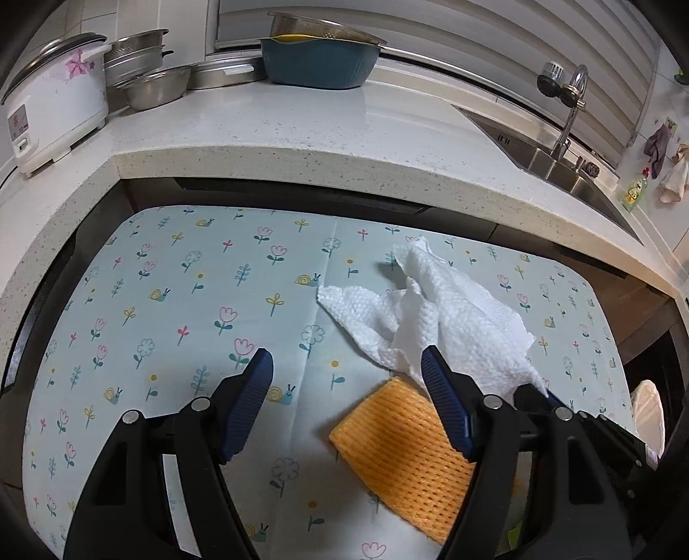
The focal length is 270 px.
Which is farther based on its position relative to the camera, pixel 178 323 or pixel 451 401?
pixel 178 323

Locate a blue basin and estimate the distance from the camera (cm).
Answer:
(319, 60), 37.3 cm

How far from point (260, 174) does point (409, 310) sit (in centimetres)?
19.8

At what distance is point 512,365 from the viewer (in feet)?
0.432

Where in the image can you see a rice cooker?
(52,104)

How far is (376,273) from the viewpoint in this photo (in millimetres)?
232

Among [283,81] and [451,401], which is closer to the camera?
[451,401]

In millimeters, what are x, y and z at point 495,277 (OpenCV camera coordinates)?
(160, -3, 251)

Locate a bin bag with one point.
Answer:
(646, 409)

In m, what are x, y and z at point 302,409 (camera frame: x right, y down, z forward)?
(-0.027, 0.082, 0.152)

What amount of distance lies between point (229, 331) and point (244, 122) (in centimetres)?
24.8

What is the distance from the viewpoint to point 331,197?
26.9cm

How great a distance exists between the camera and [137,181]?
0.248 meters

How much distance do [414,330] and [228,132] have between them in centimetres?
27.6

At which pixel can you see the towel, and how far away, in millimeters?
[452, 319], 150 millimeters

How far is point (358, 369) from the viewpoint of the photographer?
0.175 metres

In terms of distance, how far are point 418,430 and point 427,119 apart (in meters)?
0.449

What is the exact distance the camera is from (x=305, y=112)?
30.8 centimetres

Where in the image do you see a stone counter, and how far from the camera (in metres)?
(302, 129), 0.259 metres

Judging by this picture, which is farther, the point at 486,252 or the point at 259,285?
the point at 486,252

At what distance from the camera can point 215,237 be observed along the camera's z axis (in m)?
0.239

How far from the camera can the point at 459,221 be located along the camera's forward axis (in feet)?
0.928

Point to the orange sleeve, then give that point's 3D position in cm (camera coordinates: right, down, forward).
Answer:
(401, 448), at (3.0, 9.1, 12.1)
